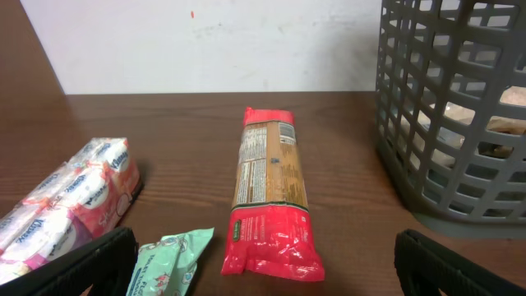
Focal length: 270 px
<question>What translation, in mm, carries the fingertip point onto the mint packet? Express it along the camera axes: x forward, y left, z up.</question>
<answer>(121, 79, -57)</answer>
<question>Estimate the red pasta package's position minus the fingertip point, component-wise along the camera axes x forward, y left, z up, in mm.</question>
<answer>(149, -7, -60)</answer>
